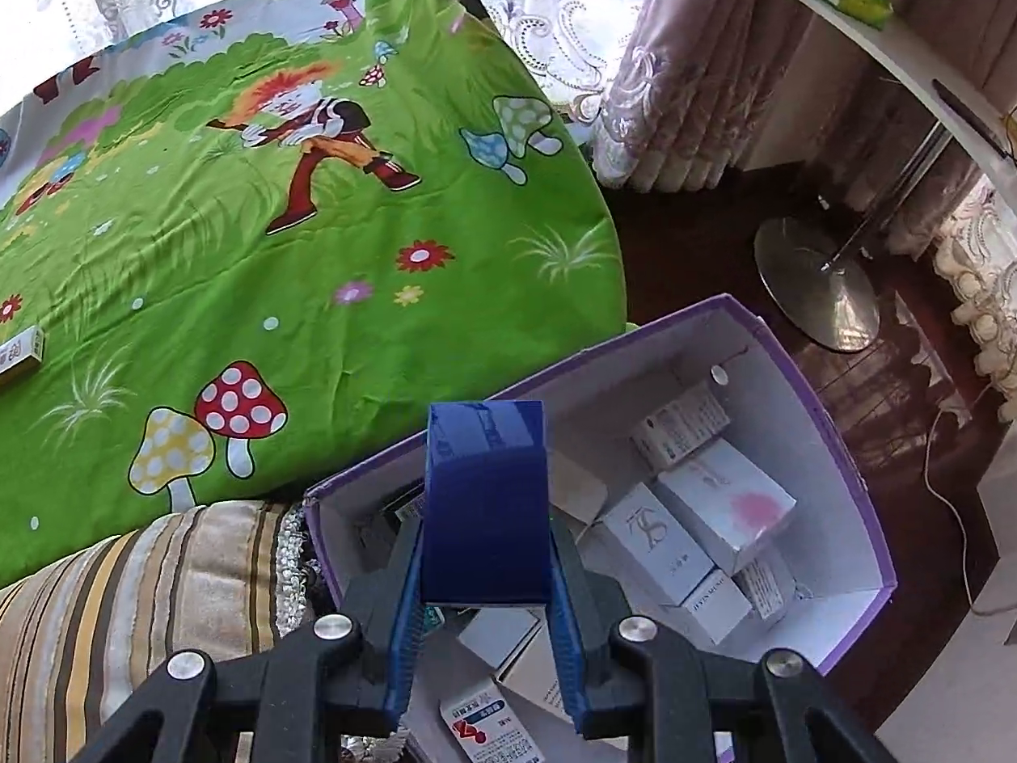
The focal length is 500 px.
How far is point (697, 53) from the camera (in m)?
0.680
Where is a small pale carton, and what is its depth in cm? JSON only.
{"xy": [730, 506], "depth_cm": 30.9}
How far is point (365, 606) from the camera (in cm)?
8.6
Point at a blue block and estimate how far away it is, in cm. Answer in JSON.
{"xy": [487, 545], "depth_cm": 10.6}
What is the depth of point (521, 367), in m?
0.289
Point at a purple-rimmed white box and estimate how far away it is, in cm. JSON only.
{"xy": [829, 516], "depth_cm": 29.0}
